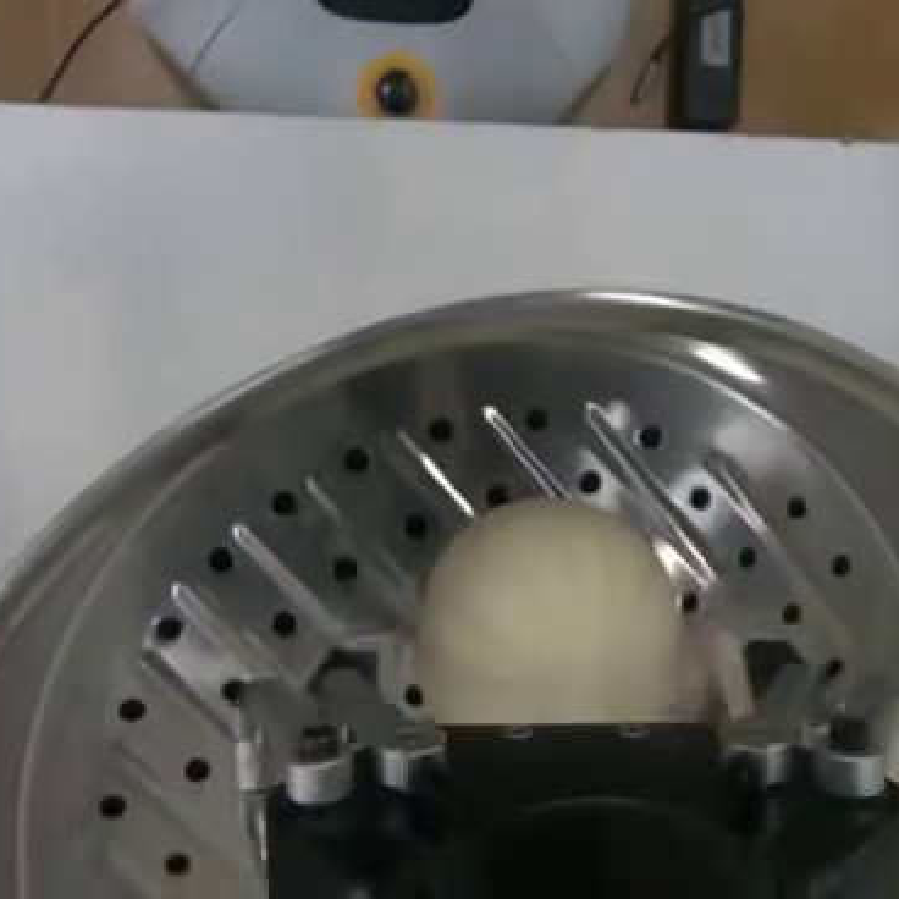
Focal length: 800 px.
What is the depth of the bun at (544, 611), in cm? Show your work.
Actual size ≈ 7.8 cm
Opposite edges: (420, 614), (679, 609)
Size in pixels = √((679 − 420)² + (614 − 609)²) = 259 px
Depth = focal length × actual size ÷ size in pixels = 800 × 7.8 ÷ 259 = 24.1 cm
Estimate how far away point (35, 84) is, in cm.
91.8
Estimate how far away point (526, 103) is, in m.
0.868
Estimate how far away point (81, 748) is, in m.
0.211
